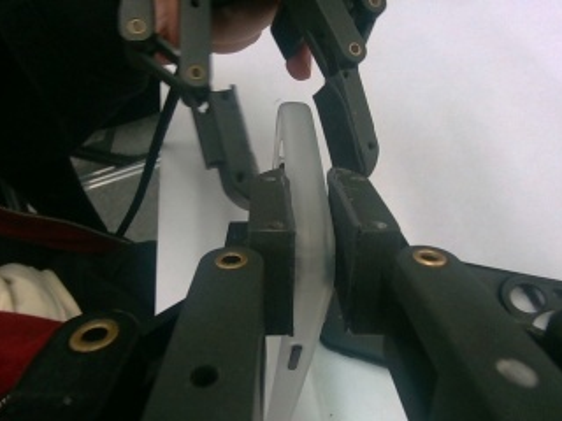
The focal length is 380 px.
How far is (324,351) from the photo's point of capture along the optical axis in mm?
241

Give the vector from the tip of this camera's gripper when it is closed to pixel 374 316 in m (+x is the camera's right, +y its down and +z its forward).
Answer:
(0.012, 0.017, -0.029)

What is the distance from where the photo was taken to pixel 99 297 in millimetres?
336

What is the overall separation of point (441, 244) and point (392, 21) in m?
0.28

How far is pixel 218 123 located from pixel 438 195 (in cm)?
21.0

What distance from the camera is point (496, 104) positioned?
32.0cm

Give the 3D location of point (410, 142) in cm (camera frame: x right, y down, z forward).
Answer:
(10.8, -5.7, 31.9)

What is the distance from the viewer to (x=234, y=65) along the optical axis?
0.45 metres

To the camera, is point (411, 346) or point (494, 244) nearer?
point (411, 346)

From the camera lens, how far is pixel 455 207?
0.28m

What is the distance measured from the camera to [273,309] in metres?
0.08

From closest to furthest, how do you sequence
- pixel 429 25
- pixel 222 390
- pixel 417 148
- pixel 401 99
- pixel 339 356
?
pixel 222 390, pixel 339 356, pixel 417 148, pixel 401 99, pixel 429 25

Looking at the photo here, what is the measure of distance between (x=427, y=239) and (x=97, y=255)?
0.31 metres

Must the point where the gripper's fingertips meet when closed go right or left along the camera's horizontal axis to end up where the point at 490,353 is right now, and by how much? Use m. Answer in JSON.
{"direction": "right", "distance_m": 0.019}

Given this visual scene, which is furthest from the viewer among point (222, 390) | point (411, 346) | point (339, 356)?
point (339, 356)

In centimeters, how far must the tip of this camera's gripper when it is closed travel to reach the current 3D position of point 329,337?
14.5

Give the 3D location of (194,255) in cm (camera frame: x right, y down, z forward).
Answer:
(-7.0, 3.6, 30.9)

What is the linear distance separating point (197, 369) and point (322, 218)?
0.168 feet

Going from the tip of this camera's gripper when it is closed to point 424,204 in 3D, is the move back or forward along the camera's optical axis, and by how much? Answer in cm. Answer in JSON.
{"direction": "forward", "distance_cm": 17.1}

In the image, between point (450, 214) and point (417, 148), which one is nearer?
point (450, 214)

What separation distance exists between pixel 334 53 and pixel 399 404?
0.620 feet

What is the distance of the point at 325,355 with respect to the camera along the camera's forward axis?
24.0 centimetres

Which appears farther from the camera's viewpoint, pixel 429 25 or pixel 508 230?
pixel 429 25

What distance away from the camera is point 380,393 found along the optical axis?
0.721 feet

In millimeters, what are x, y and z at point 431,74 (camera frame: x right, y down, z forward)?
(142, -129, 360)

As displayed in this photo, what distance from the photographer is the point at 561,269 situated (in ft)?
0.77
